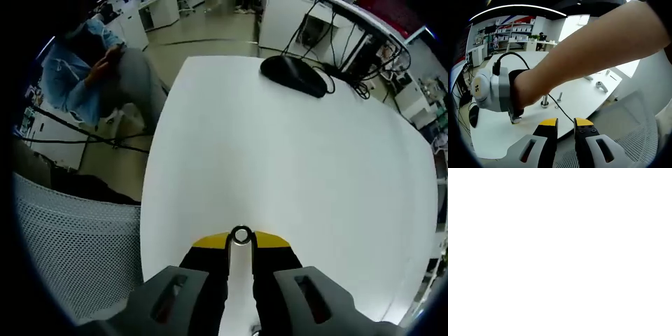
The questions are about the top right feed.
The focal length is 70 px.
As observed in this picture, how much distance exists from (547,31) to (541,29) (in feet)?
1.844

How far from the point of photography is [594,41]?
0.217 ft

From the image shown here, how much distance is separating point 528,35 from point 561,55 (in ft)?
12.922

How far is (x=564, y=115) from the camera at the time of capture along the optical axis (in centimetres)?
31.2

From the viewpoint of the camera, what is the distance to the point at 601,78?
86.4 cm

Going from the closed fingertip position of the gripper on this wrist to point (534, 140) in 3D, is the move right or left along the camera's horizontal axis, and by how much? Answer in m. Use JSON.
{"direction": "left", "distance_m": 0.027}

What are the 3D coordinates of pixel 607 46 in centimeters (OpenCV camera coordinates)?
(4.7, -4.3, 6.5)

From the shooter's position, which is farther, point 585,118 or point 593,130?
point 585,118

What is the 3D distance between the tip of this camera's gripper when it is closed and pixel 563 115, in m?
0.204

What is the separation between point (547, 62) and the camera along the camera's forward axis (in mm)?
91

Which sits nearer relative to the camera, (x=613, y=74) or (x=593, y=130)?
(x=593, y=130)

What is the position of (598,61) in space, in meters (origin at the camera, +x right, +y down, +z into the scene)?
(0.040, -0.029, 0.079)

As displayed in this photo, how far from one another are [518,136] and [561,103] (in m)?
0.259

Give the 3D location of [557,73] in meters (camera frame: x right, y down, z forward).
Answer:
(-0.010, -0.015, 0.093)

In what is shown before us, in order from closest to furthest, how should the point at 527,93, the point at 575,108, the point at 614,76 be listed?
the point at 527,93 → the point at 575,108 → the point at 614,76

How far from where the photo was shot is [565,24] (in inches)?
140.98

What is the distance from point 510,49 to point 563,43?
5141mm

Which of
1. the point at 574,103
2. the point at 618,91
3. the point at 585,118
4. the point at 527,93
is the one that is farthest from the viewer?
the point at 618,91

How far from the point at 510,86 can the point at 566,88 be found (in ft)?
1.284

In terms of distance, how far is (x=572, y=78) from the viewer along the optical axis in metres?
0.104

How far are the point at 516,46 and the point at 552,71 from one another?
5.339 meters

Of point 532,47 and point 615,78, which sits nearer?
point 615,78

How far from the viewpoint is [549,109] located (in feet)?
1.032

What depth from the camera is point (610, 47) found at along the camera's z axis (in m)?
0.064

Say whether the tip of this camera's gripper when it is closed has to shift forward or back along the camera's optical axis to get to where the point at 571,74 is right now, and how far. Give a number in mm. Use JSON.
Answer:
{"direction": "back", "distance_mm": 29}

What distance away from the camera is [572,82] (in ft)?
1.853

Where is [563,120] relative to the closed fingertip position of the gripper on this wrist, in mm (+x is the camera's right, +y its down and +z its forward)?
(-4, 99, 163)
